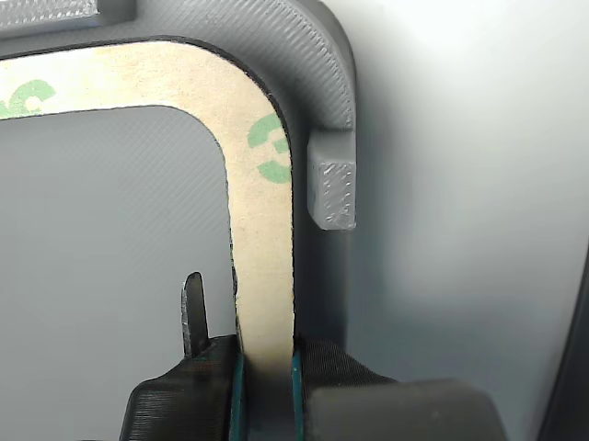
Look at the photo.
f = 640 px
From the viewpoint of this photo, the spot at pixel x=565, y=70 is 16.2 cm away.
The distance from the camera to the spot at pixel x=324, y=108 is 12.3 cm.
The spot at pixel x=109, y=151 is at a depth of 13.3 cm.
